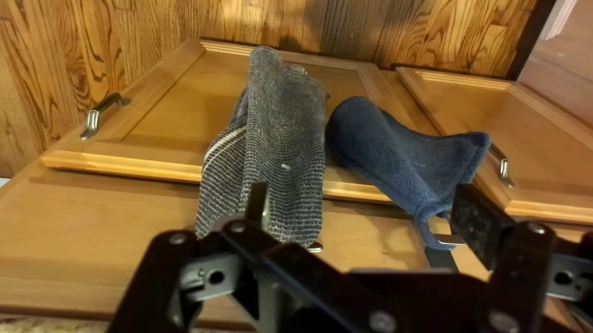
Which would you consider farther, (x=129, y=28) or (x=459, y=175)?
(x=129, y=28)

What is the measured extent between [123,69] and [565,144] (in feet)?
3.635

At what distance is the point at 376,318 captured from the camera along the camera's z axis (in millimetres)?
69

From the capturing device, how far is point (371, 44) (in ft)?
3.232

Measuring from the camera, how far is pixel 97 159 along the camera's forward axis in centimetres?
38.0

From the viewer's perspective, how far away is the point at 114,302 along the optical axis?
23.7 cm

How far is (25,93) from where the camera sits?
104.6cm

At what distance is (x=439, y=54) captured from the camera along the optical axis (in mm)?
1004

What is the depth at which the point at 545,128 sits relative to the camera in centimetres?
66.4

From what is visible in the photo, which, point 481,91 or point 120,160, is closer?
point 120,160

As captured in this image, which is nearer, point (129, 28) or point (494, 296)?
point (494, 296)

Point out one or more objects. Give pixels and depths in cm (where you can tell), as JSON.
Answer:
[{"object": "grey towel", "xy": [287, 153], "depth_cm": 34.6}, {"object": "blue cloth", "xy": [403, 153]}, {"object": "metal hook", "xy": [448, 239], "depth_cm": 29.0}, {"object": "drawer", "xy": [107, 221], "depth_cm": 30.4}]

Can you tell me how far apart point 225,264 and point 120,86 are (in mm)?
1101

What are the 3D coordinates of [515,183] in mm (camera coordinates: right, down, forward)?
(285, 21, 447)

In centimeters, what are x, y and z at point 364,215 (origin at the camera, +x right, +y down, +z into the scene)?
(7.0, 5.1, 35.9)

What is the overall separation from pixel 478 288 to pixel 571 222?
0.448m

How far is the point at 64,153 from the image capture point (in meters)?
0.378

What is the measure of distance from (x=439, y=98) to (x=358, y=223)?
50.5cm
